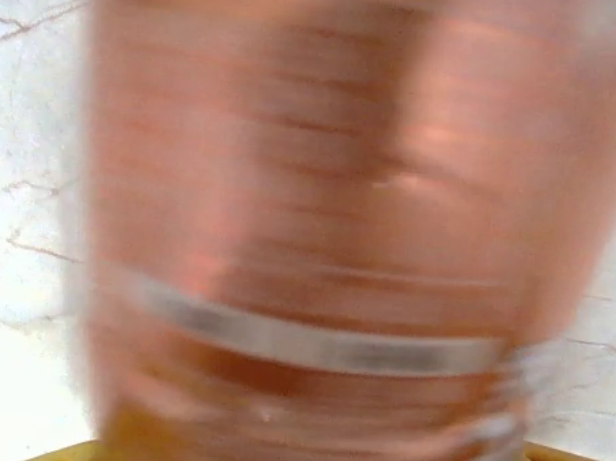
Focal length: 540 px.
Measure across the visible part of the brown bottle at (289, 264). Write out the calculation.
Physical size ≈ 9.2 cm
Endpoints: (89, 264), (593, 264)
Apparent size = 593 - 89 = 504 px
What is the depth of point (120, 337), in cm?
9.6
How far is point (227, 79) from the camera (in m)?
0.081
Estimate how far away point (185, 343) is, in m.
0.086
